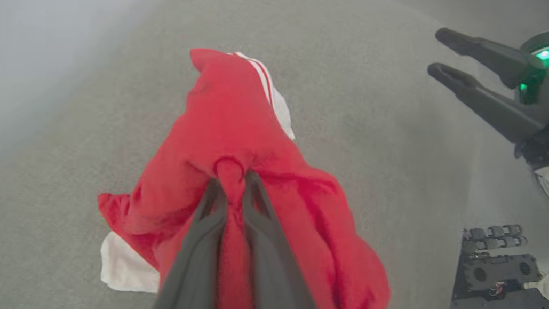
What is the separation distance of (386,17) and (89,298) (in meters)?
0.588

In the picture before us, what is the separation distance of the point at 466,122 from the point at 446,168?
0.092 meters

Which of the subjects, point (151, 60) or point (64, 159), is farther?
point (151, 60)

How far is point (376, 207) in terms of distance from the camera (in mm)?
311

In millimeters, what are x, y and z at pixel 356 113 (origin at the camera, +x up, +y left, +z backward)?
(55, -109, -365)

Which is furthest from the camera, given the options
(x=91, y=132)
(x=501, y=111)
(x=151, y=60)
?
(x=151, y=60)

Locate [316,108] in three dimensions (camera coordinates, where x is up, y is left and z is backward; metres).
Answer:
(0.061, -0.053, -0.353)

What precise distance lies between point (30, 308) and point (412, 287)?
0.378 meters

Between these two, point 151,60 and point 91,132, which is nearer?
point 91,132

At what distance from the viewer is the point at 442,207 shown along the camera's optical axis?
0.338 metres

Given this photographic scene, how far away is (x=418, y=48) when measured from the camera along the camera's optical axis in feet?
1.496

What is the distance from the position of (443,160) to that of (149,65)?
42.2 cm

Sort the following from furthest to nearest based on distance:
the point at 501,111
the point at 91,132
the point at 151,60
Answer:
the point at 151,60 > the point at 91,132 > the point at 501,111

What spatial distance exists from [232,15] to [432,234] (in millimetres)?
422

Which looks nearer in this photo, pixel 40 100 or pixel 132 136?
pixel 132 136

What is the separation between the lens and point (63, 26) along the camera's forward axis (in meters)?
0.372

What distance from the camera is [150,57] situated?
358 mm

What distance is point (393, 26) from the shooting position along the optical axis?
0.472 meters

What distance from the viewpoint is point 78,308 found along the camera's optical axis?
209 millimetres

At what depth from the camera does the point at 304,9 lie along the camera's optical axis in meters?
0.454

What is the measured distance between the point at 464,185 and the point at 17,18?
2.112 feet

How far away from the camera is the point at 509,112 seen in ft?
0.775

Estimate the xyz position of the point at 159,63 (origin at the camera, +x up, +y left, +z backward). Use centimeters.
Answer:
(12.9, 16.3, -35.4)
